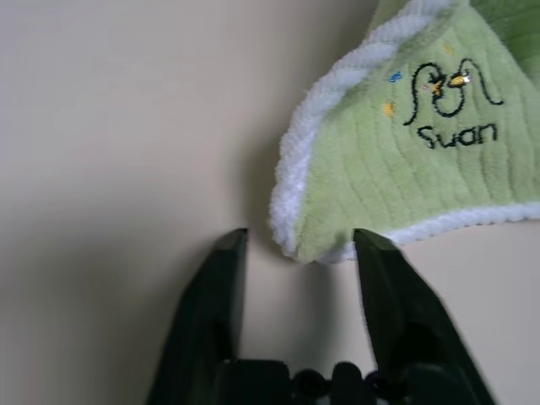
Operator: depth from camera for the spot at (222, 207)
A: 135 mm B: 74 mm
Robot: A: 135 mm
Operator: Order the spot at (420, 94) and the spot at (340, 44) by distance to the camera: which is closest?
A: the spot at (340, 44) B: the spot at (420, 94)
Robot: B: the spot at (420, 94)
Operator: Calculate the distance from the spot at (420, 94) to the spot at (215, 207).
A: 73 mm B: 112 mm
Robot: B: 112 mm
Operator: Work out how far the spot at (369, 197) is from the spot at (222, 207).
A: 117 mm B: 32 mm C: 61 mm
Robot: C: 61 mm
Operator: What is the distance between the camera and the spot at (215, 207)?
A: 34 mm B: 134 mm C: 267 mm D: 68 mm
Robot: B: 134 mm
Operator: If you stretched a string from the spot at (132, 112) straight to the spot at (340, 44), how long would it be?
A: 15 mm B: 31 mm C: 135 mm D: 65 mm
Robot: C: 135 mm
